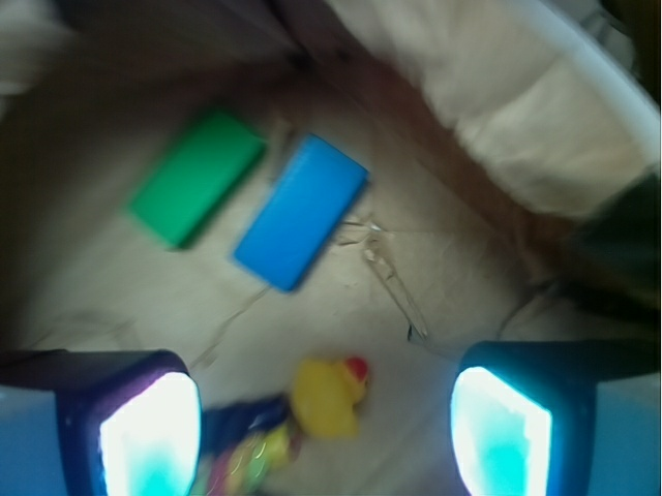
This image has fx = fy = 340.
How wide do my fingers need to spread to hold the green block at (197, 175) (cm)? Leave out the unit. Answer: 3.1
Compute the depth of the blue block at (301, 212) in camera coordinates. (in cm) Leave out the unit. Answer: 13.8
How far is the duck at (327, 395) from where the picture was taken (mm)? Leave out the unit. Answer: 135
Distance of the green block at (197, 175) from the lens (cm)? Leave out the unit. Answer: 14.4
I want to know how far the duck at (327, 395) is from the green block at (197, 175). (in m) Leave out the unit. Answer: 0.106
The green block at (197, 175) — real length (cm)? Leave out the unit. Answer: 6.1
